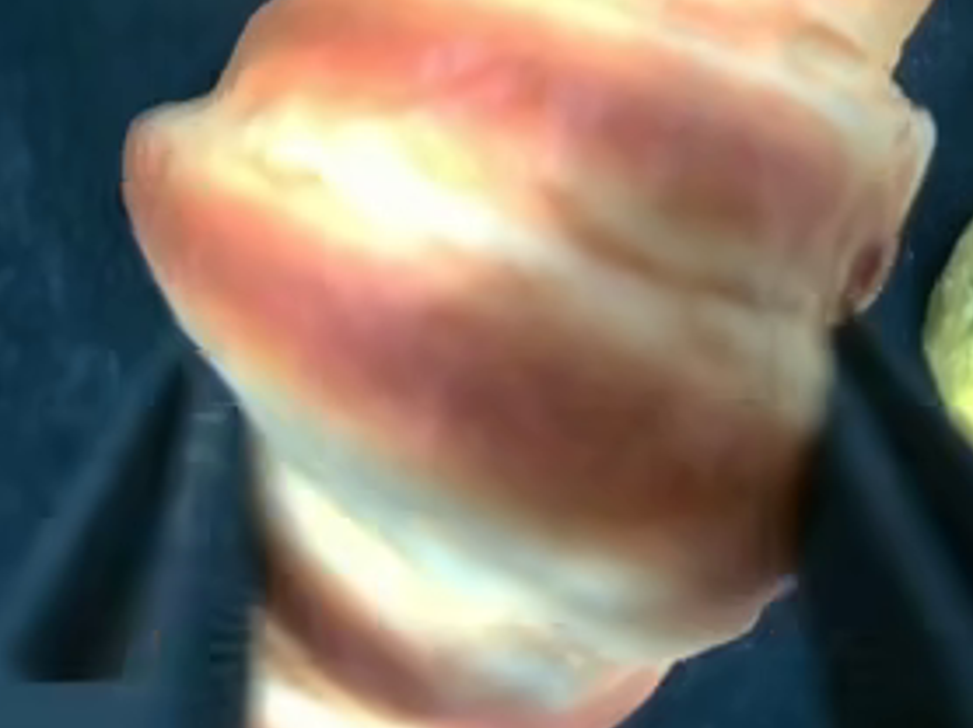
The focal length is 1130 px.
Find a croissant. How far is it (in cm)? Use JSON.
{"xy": [540, 330], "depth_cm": 8.6}
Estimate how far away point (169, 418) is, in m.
0.098
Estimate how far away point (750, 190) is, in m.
0.089
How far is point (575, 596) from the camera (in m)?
0.091
